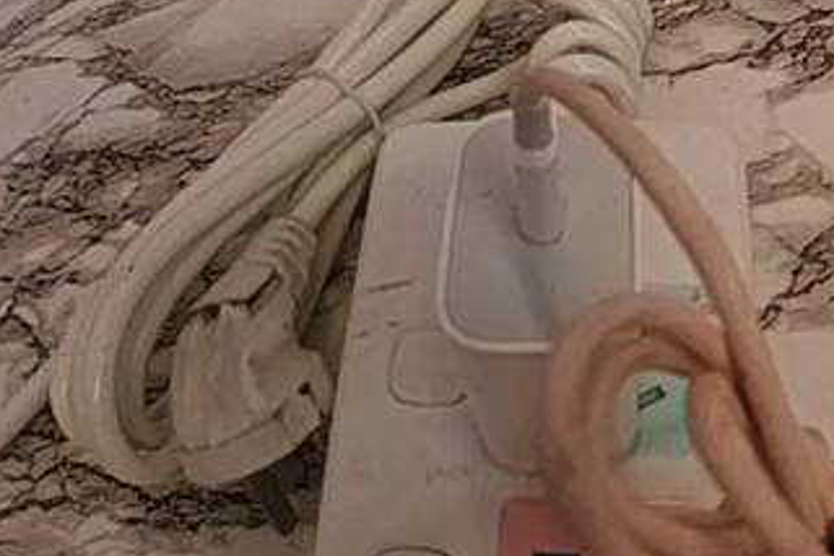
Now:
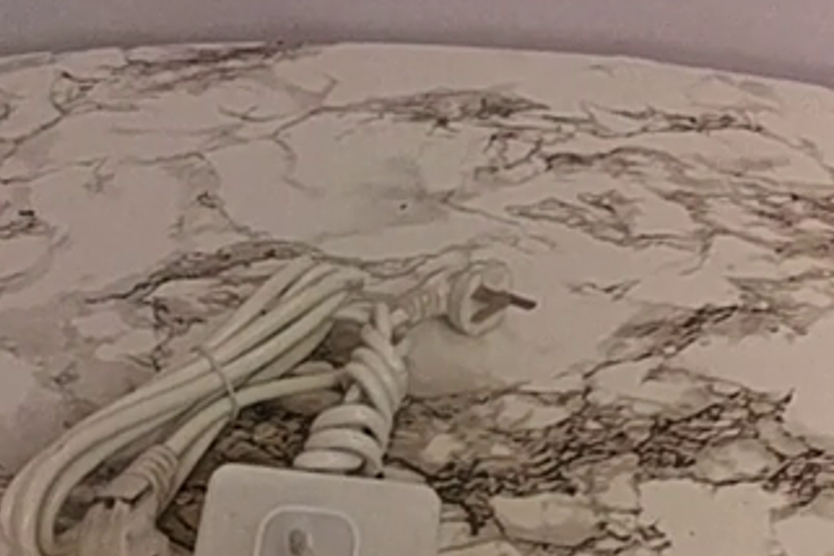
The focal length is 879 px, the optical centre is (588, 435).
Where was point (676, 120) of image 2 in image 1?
out of view
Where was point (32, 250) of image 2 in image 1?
out of view
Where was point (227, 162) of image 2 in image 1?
out of view
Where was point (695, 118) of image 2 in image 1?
out of view
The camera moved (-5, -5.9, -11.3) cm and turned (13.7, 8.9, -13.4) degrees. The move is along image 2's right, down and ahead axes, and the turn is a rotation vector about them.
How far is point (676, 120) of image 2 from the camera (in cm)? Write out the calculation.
Same point in image 1: out of view, so can't triangulate
Estimated depth ~ 51.0 cm
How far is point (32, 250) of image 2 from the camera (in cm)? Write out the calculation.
Same point in image 1: out of view, so can't triangulate
Estimated depth ~ 34.1 cm
